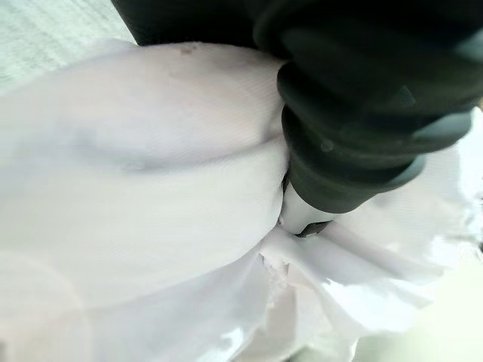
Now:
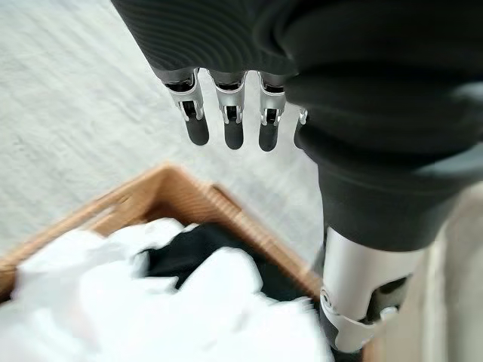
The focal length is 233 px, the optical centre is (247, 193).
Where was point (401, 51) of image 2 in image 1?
on the gripper
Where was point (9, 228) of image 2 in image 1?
out of view
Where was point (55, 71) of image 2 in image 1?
out of view
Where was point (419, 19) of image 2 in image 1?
on the gripper
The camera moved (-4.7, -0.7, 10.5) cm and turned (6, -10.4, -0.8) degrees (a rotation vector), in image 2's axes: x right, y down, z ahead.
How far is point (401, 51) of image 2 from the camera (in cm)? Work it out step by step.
Match in image 1: it moves with the camera, so can't triangulate
Estimated depth ≈ 4.2 cm
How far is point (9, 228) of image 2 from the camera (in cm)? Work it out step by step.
Match in image 1: out of view, so can't triangulate
Estimated depth ≈ 40.1 cm
